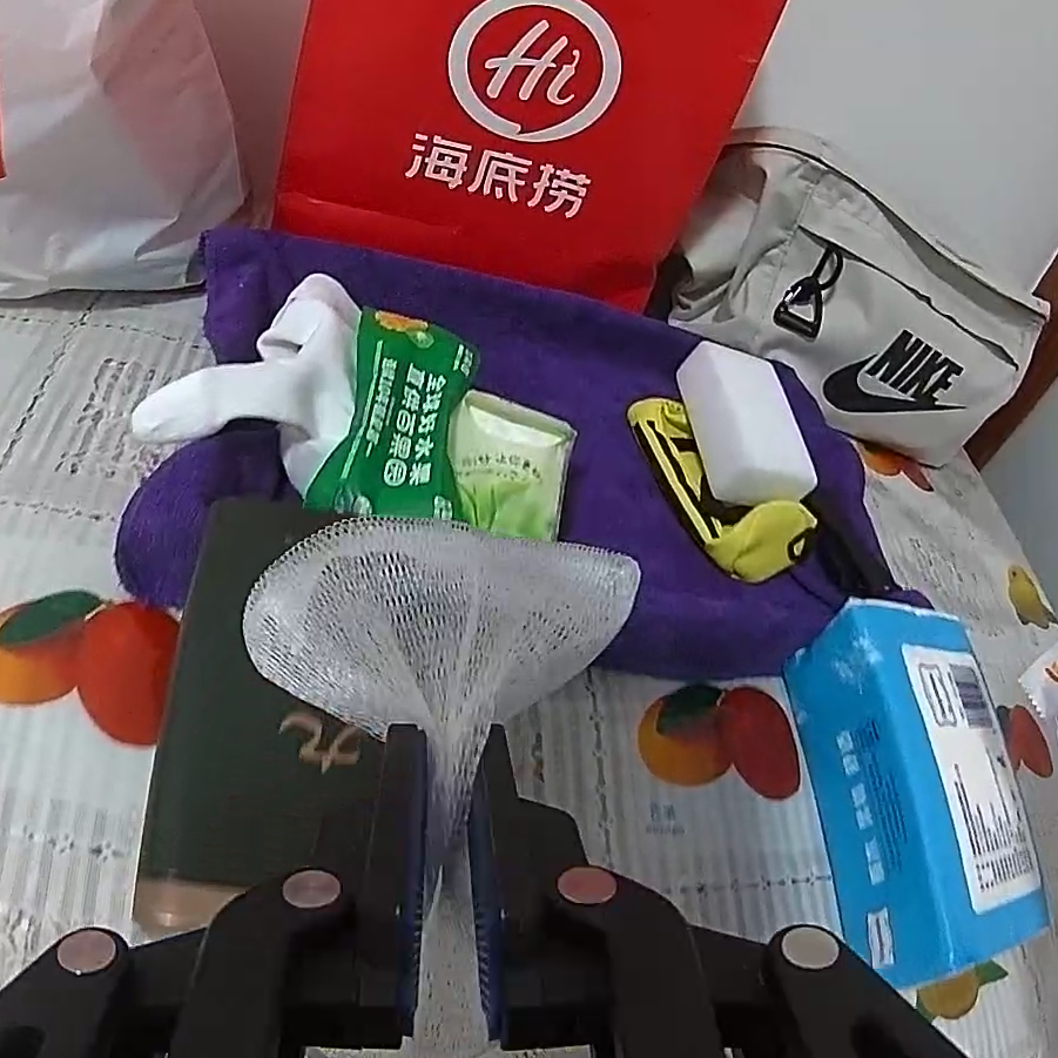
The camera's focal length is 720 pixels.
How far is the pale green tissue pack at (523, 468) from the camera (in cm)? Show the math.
True size ≈ 4.5 cm
Edges: (450, 456), (564, 476)
Apparent size = √((564 - 450)² + (476 - 456)²) = 116 px
Distance = focal length × true size / apparent size = 720 × 4.5 / 116 = 27.9 cm
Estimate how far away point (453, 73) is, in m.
0.29
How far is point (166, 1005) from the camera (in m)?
0.06
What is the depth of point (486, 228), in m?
0.36
